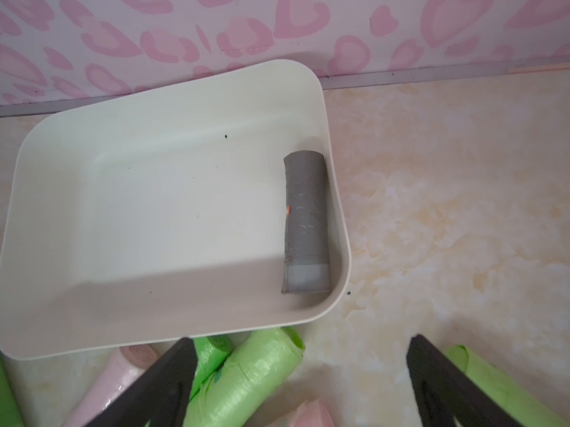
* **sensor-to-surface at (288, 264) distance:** 24.9 cm
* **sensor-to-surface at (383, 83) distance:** 33.2 cm
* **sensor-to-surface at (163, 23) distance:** 30.4 cm
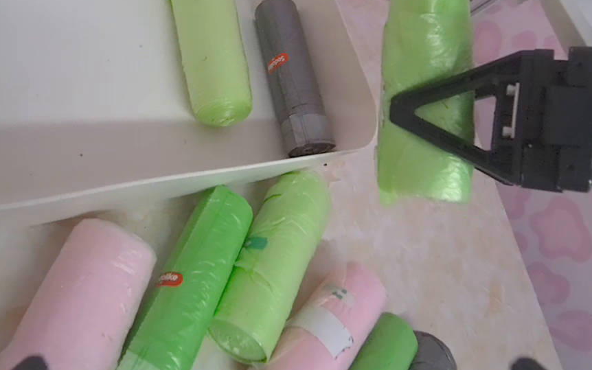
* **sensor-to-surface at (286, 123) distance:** 41.0 cm
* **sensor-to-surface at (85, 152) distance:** 30.2 cm
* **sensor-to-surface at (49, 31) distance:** 30.6 cm
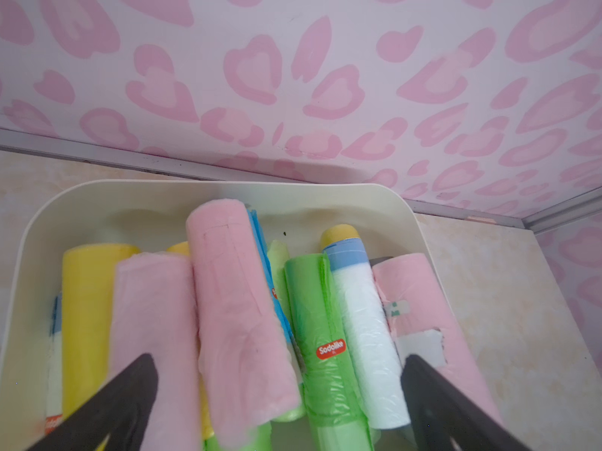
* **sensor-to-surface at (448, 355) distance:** 20.0 cm
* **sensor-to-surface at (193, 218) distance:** 16.8 cm
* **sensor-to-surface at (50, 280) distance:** 17.8 cm
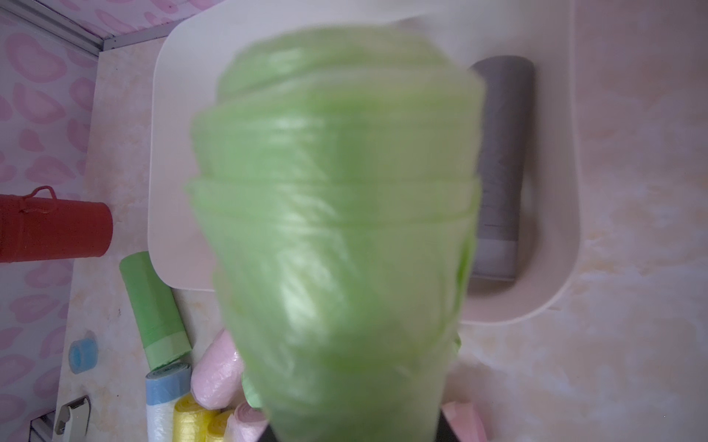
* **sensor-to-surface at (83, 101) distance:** 51.6 cm
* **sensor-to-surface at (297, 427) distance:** 6.1 cm
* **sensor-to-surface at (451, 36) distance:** 22.5 cm
